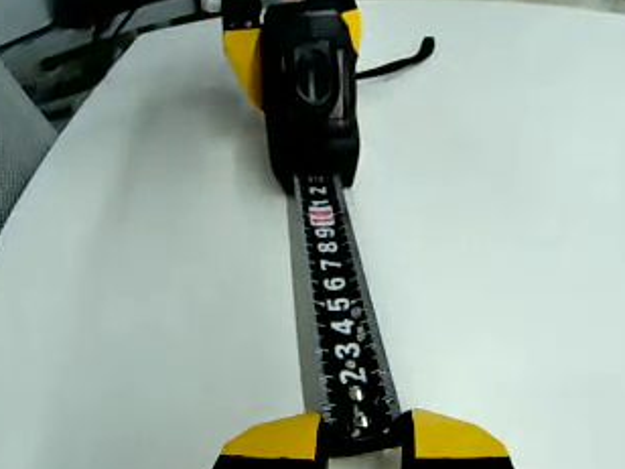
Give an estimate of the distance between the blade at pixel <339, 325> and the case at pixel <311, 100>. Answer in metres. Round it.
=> About 0.11 metres apart.
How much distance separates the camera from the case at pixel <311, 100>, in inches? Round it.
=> About 8 inches.
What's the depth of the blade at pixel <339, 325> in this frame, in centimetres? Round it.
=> Close to 15 centimetres.
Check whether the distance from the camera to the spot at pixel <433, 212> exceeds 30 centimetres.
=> no
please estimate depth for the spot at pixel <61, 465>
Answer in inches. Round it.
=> 5 inches.
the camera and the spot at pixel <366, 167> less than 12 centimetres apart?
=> no
